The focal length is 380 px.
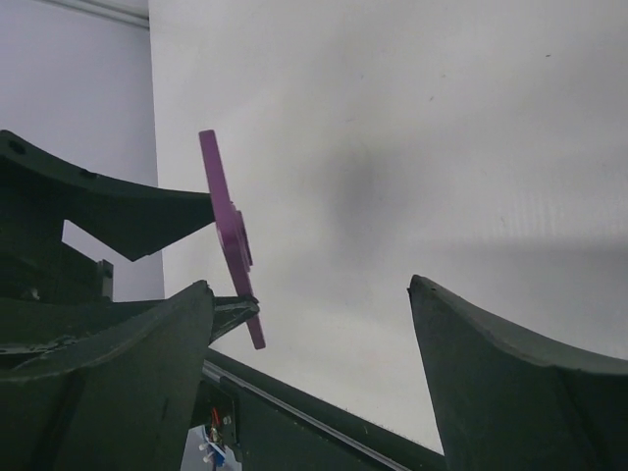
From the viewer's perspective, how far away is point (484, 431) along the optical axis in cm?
8.6

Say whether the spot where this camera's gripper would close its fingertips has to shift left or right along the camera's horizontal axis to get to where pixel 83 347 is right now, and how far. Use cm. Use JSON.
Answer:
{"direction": "left", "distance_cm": 5.0}

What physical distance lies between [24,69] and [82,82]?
9.7cm

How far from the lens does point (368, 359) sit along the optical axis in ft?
1.097

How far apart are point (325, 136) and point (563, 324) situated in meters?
0.249

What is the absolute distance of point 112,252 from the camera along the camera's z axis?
31.97 inches

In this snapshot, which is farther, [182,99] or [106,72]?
[106,72]

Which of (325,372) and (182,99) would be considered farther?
(182,99)

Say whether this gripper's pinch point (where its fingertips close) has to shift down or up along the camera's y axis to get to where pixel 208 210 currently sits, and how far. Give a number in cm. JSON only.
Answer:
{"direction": "up", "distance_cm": 3.6}

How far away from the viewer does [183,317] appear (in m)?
0.116

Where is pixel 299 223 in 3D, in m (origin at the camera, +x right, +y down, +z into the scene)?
(-0.016, -0.019, 0.405)

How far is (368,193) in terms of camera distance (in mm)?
325

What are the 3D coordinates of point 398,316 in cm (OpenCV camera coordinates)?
(6.7, 6.0, 30.5)

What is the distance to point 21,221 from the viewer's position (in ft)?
0.595

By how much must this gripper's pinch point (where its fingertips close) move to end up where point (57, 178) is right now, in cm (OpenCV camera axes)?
(-13.0, -4.9, 4.3)

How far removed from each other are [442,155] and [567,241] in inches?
3.85

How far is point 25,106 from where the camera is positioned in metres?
0.729

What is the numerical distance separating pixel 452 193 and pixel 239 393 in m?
0.415

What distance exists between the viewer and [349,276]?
0.348m

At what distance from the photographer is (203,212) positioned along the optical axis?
0.235m

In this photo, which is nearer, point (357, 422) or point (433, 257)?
point (433, 257)

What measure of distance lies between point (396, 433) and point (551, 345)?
10.56 inches

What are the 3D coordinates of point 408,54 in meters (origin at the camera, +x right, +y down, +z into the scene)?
(0.070, -0.140, 0.286)

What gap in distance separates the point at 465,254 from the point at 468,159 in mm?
63

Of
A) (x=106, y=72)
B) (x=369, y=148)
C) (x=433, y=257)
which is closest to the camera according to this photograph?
(x=433, y=257)

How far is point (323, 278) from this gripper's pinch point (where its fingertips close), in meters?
0.229

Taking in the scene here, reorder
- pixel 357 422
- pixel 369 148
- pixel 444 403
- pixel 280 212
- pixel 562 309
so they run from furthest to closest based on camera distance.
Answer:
1. pixel 280 212
2. pixel 357 422
3. pixel 369 148
4. pixel 562 309
5. pixel 444 403
